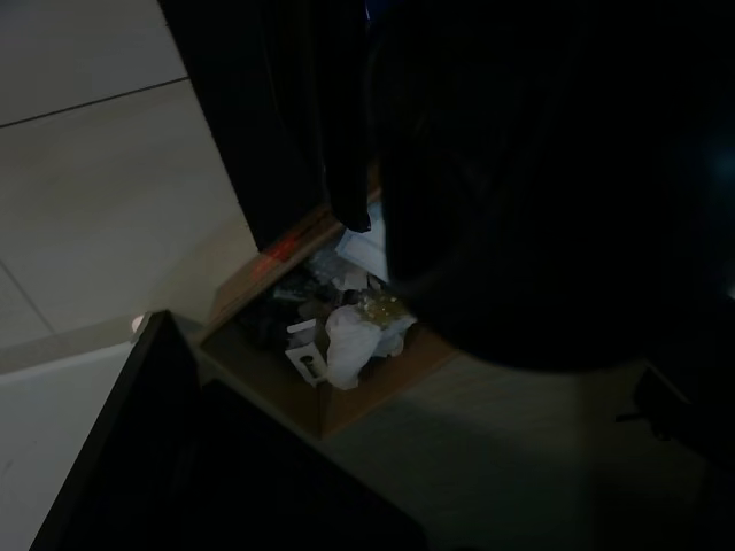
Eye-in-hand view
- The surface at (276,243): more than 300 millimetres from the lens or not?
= yes
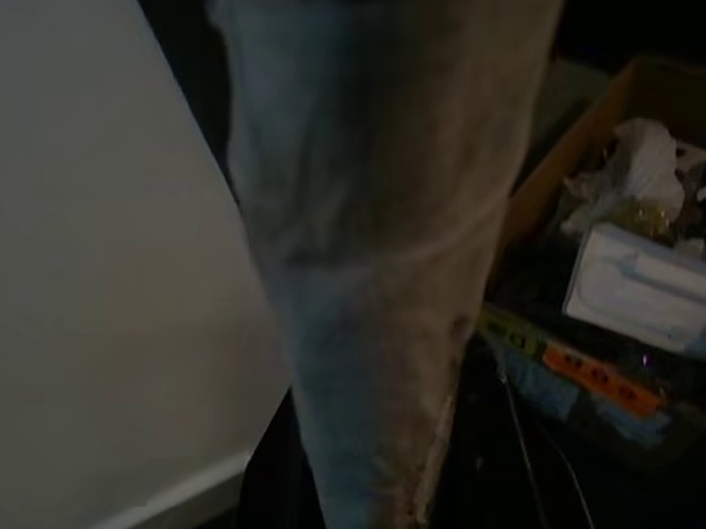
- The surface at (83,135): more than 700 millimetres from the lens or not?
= no
